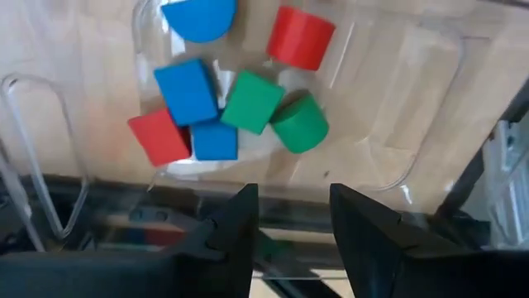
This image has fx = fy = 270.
Q1. Seen through the front of a slide of this image, which side holds the cyan block located at <183, 79>, left or right?
A1. left

Q2. Which side of the image, right or left, is farther from the red block located at <164, 139>?
A2. right

Q3. Suppose the red block located at <164, 139> gets bumped rightward in the photo. Does that move it toward the centre?
A3. yes

Q4. From the camera's view, would pushing the green half-round block located at <300, 125> on its left side make it slide toward the cyan block located at <183, 79>?
A4. no

Q5. If the image is given a quarter turn clockwise, would the blue half-round block located at <199, 19> end up below or above the green half-round block located at <300, 125>?
A5. above

